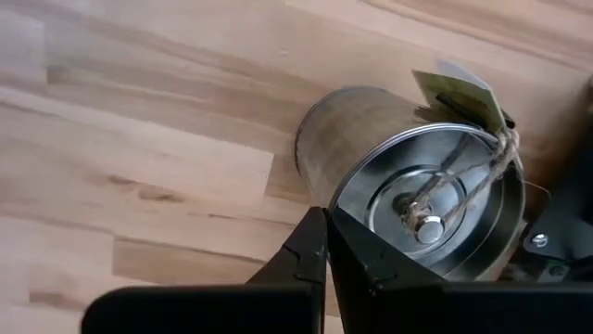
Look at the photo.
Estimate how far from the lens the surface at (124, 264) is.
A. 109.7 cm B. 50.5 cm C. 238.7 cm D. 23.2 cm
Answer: D
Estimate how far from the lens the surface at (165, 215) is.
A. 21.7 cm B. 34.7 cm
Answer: A
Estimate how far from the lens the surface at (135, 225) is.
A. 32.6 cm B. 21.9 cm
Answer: B
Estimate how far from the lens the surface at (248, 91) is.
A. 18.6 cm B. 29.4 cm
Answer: A
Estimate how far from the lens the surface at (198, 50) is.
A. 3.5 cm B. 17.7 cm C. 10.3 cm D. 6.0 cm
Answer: B
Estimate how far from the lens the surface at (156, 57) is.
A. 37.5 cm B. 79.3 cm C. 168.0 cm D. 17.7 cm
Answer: D
